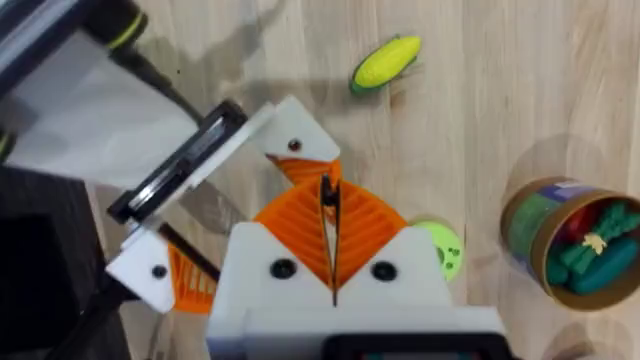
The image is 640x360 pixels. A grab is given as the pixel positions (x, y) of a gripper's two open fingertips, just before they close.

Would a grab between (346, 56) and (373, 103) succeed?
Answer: Yes

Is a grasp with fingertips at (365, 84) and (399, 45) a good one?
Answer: No

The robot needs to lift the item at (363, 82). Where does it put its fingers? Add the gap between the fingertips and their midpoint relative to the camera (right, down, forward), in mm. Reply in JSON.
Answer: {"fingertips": [[368, 43], [394, 86]], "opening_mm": 57, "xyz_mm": [65, -124, 414]}

